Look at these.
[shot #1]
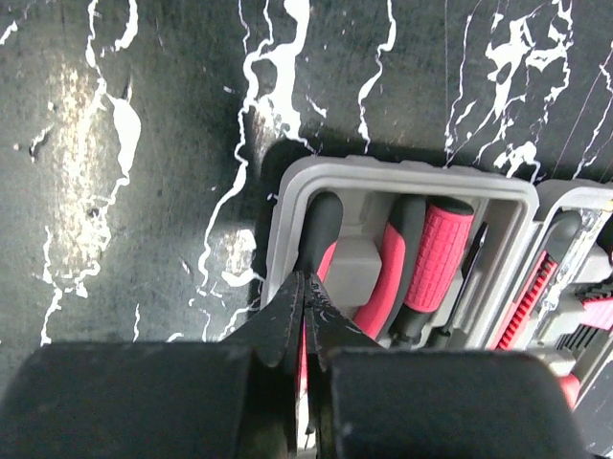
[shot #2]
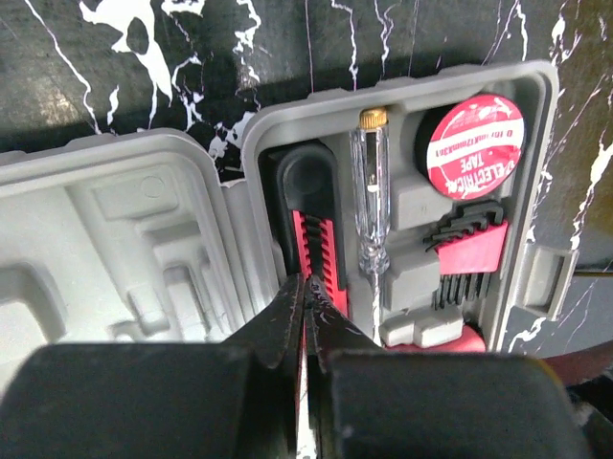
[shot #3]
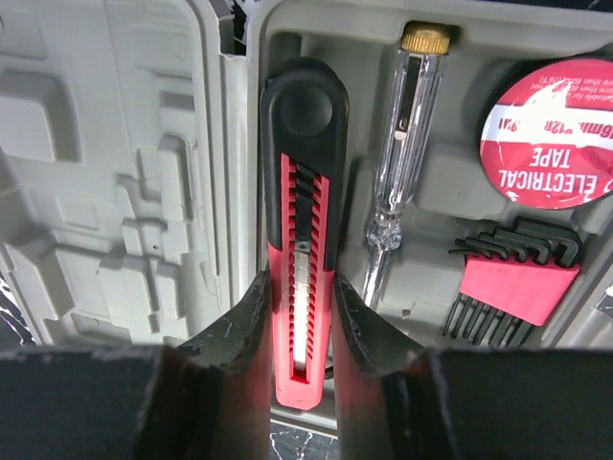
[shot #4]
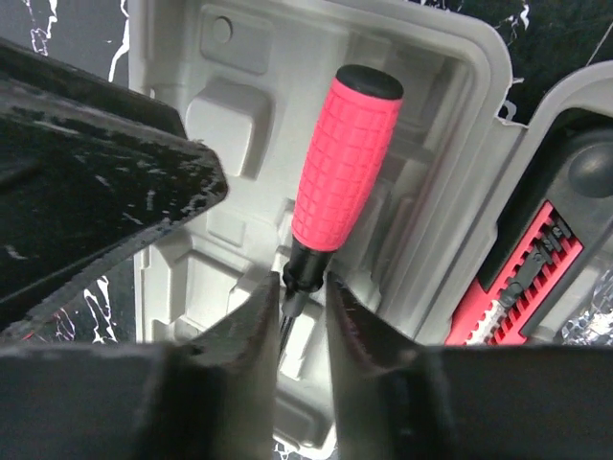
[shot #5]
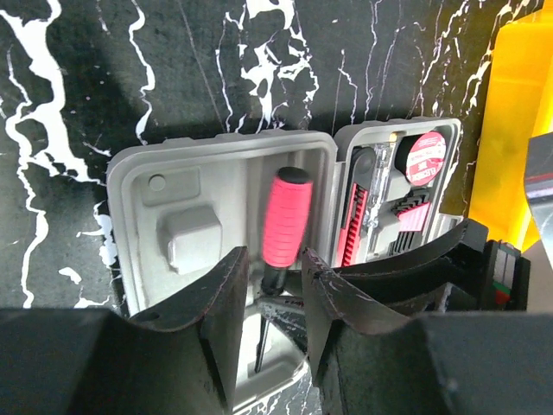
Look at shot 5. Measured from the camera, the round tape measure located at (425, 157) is 9.9 in away.
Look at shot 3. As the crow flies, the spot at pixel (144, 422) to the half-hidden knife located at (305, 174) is 3.7 in.
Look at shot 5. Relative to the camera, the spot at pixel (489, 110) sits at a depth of 12.1 in.
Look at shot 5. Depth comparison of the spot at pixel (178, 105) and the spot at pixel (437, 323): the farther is the spot at pixel (178, 105).
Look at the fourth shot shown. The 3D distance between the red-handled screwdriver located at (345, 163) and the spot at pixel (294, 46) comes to 2.0 in.
